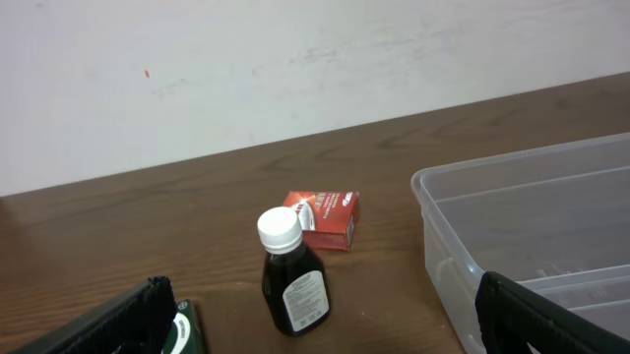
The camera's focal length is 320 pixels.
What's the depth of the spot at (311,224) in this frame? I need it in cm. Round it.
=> Roughly 34 centimeters from the viewpoint.
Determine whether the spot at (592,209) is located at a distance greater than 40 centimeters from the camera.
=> No
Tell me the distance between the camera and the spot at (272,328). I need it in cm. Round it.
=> It's 27 centimeters away.
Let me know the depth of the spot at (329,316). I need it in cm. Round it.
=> 28 centimeters or so.
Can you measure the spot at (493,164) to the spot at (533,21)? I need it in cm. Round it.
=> roughly 45 centimeters
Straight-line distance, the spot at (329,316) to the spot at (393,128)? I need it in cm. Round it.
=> Just about 39 centimeters.
